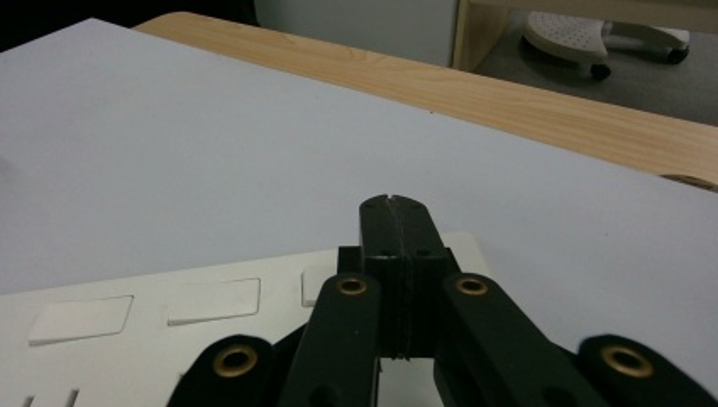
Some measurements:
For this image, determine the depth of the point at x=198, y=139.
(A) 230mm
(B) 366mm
A
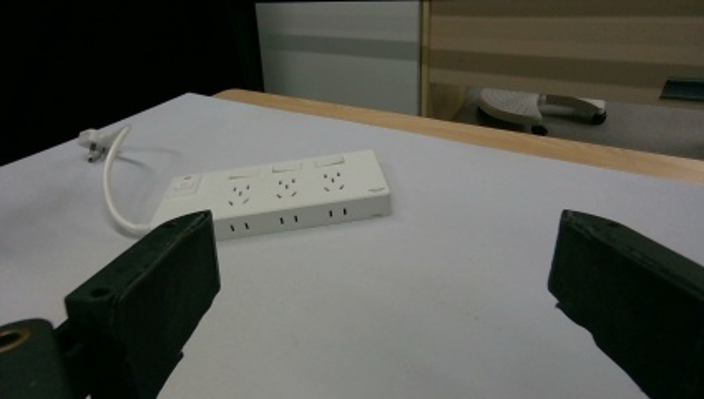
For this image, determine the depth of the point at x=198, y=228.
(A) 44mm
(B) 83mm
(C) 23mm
B
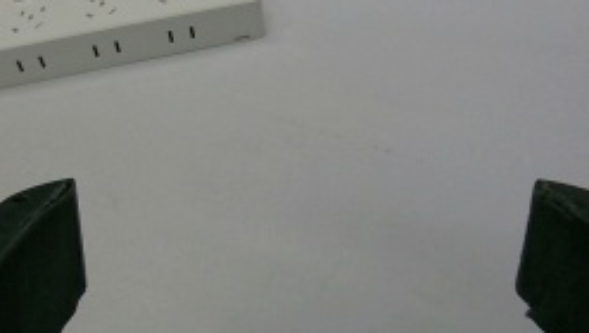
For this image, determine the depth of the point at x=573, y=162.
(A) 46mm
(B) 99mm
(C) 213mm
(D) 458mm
C
